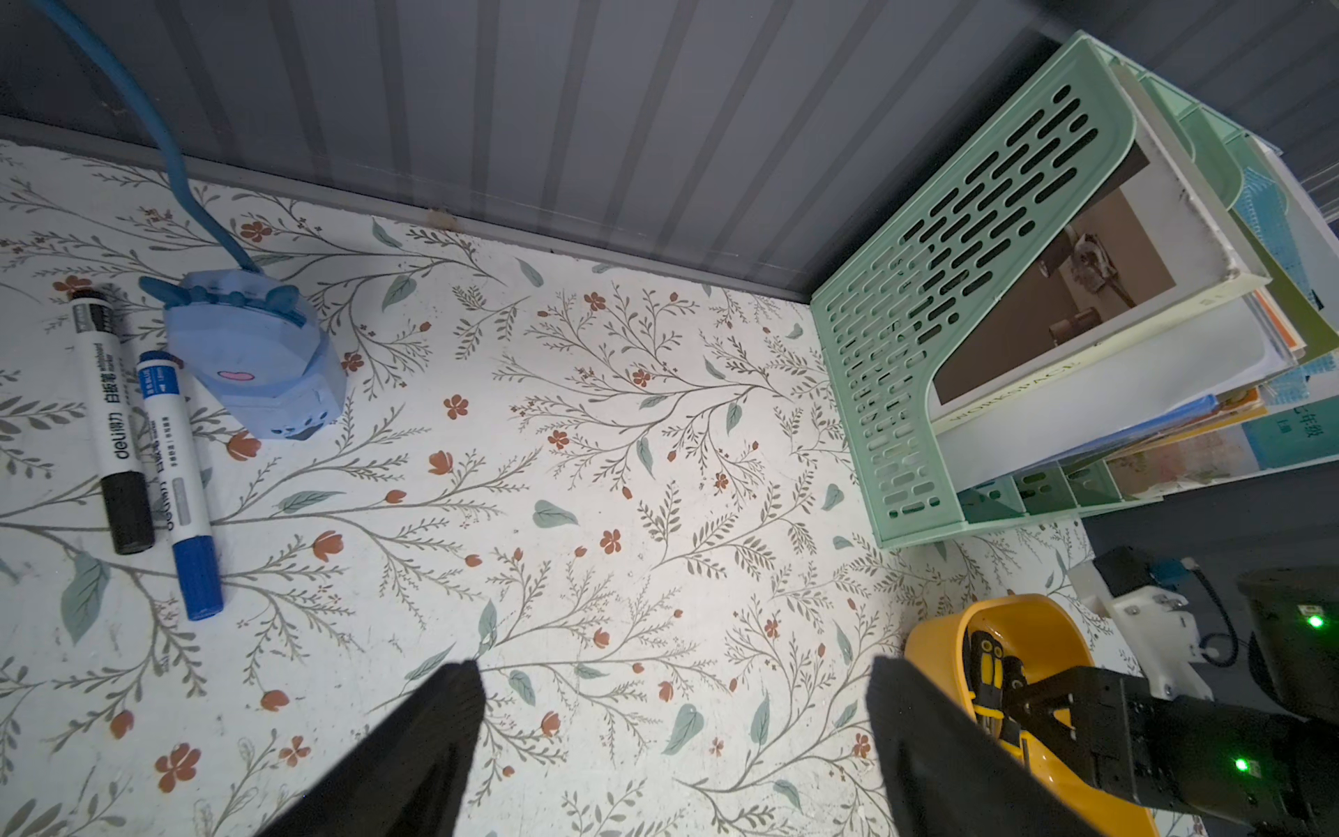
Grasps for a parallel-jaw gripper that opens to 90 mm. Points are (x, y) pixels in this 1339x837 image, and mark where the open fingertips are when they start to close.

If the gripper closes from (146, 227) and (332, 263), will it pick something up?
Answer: No

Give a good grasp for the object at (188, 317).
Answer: [[194, 425], [295, 267]]

